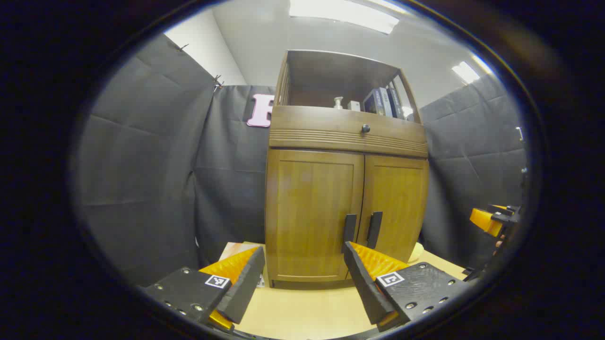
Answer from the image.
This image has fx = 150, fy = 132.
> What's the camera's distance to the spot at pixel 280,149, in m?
0.454 metres
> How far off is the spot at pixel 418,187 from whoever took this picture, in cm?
45.4 centimetres
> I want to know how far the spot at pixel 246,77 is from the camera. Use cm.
205.4 centimetres
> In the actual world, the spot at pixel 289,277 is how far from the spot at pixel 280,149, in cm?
54.0 centimetres
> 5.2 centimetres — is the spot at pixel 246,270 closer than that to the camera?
no
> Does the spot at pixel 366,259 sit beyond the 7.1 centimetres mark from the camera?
yes
